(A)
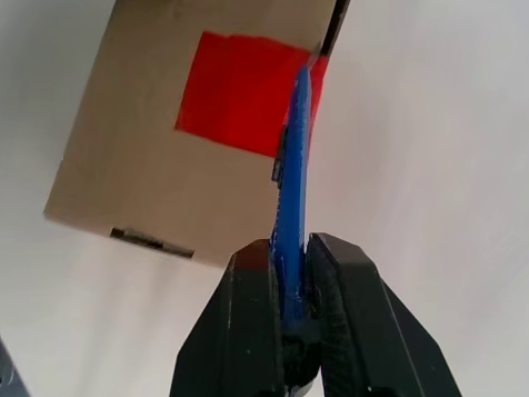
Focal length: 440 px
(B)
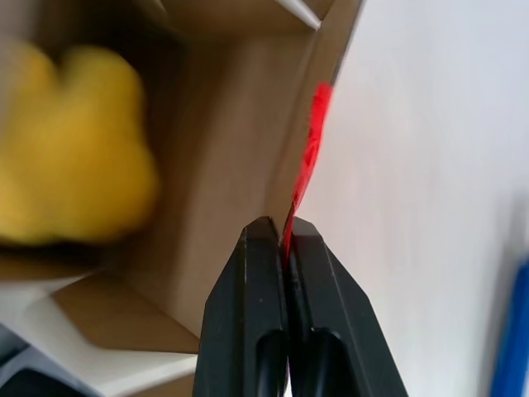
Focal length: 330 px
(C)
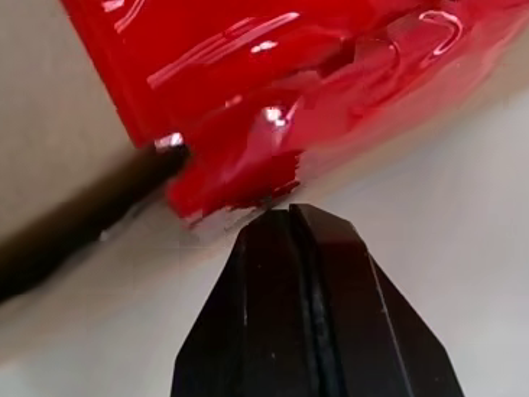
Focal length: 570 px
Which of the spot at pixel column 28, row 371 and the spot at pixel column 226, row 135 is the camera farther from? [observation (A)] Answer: spot at pixel column 28, row 371
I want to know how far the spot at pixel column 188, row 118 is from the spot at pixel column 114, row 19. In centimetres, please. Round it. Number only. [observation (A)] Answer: 5
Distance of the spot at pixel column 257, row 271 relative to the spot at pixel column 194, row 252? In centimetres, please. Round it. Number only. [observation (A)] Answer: 11
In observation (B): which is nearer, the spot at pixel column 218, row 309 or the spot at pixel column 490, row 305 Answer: spot at pixel column 218, row 309
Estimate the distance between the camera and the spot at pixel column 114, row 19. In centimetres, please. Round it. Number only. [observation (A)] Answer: 18
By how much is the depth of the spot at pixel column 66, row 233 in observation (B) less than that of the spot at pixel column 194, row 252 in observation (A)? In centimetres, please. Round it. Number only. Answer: 6
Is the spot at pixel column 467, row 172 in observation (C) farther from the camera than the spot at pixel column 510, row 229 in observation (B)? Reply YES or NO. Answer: NO
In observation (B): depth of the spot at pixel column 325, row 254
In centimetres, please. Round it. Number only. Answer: 7
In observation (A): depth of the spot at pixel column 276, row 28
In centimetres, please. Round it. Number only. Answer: 19
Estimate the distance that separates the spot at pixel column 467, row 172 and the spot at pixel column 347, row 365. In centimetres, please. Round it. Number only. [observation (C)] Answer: 8
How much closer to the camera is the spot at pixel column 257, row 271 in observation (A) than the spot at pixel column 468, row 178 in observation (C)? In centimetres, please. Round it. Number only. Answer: 5
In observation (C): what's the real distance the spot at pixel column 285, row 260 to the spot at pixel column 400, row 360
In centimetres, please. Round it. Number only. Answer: 2
